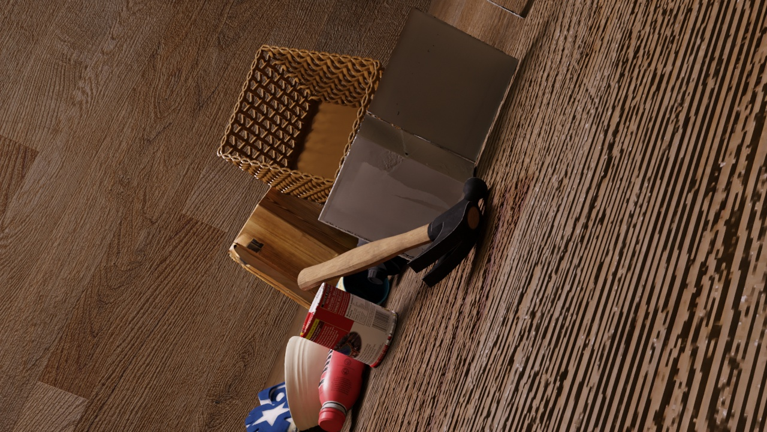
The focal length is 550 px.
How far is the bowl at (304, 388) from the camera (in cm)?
90.3
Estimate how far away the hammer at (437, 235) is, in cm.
69.7
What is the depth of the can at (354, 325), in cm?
80.3
